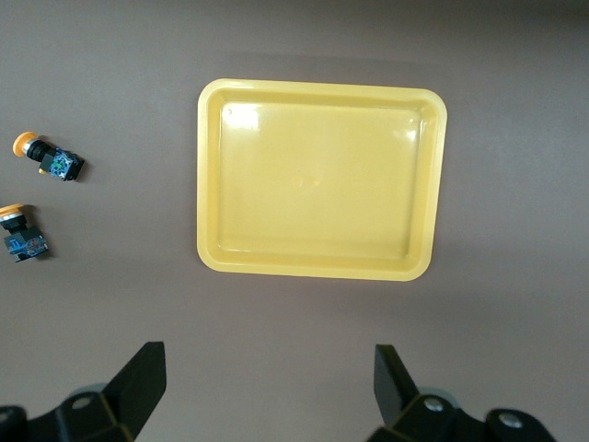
The picture puts the yellow tray @ 319,174 at a depth of 51.5 centimeters.
Measured left/right from the fingertips, the yellow tray @ 319,174 sits 4.7 centimeters to the right.
